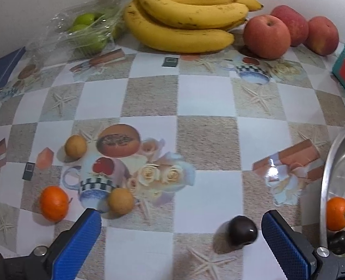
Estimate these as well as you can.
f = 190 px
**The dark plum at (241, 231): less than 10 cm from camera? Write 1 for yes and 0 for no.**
0

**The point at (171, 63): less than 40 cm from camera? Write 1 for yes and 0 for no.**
1

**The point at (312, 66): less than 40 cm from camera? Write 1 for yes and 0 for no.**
1

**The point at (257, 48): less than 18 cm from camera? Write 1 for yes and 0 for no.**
0

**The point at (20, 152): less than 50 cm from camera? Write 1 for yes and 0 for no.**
1

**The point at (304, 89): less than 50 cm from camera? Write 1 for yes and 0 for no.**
1

